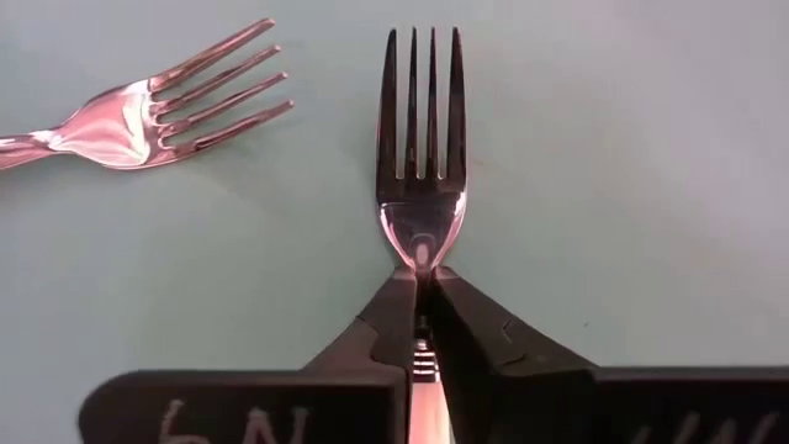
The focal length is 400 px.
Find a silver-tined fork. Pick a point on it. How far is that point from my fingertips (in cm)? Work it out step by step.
Where the fingertips would meet: at (430, 287), depth: about 10.9 cm
Silver-tined fork: at (116, 133), depth: about 10.7 cm
Ahead = object depth - fingertip depth = 10.7 - 10.9 = -0.2 cm
Right of the fingertips: about -8.5 cm
Down from the fingertips: about -4.1 cm
Total distance = sqrt(ahead^2 + right^2 + down^2) = sqrt((-0.2)^2 + (-8.5)^2 + (-4.1)^2) = 9.4 cm
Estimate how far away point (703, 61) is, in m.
0.105
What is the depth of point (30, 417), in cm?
11.4
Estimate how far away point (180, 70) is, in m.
0.107
